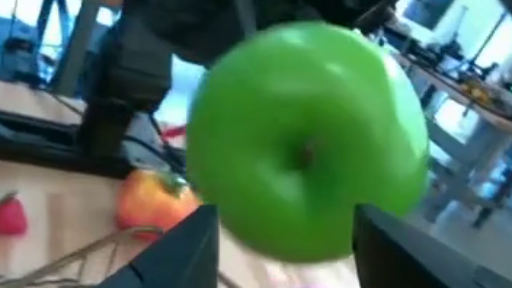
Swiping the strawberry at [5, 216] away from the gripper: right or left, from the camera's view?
left

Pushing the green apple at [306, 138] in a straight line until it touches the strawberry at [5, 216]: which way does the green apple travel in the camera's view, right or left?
left

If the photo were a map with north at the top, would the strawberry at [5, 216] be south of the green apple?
yes

